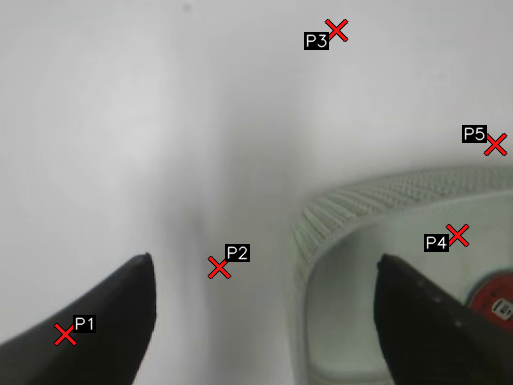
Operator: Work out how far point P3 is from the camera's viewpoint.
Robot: 8.8 inches.
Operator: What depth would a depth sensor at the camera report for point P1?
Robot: 3.0 inches.
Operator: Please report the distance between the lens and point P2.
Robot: 9.5 inches.
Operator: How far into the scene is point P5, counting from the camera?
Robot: 9.9 inches.
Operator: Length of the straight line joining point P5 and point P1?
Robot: 10.3 inches.
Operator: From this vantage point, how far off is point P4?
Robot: 9.8 inches.
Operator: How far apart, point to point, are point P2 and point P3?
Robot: 6.1 inches.
